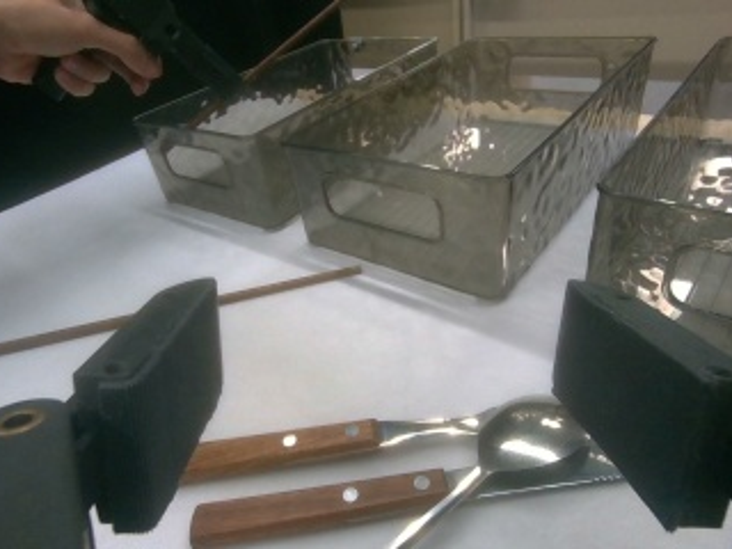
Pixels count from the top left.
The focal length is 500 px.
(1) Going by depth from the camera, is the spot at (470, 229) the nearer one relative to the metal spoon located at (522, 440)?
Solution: No
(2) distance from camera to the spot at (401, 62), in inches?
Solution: Approx. 17.4 inches
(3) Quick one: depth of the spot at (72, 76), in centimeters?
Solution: Approx. 35.4 centimeters
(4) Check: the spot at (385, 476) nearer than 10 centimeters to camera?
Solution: No
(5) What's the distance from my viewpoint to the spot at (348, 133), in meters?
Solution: Approx. 0.366 meters
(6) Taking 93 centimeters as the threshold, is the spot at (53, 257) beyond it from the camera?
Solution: No
